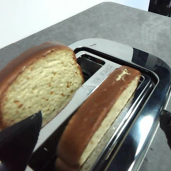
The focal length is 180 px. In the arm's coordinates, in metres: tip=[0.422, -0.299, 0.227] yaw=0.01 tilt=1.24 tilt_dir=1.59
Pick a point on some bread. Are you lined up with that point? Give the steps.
Bread: at (37, 92)
Going straight down, the gripper lands at: (101, 116)
Error right in the image ~ -0.061 m
Error up in the image ~ 0.036 m
Image right, in the arm's axes = (cos(yaw), sin(yaw)) = (cos(0.01), sin(0.01)) = (1.000, 0.010)
Image up, in the arm's axes = (-sin(yaw), cos(yaw)) = (-0.010, 1.000)
Move = error right * image right + error up * image up = -0.061 * (1.000, 0.010) + 0.036 * (-0.010, 1.000) = (-0.061, 0.035) m
Goal = tip + move = (0.422, -0.299) + (-0.061, 0.035) = (0.361, -0.264) m
Distance to move = sqrt((-0.061)**2 + 0.035**2) = 0.070 m
Lined up (within 0.02 m)? 0.070 >= 0.02, so no
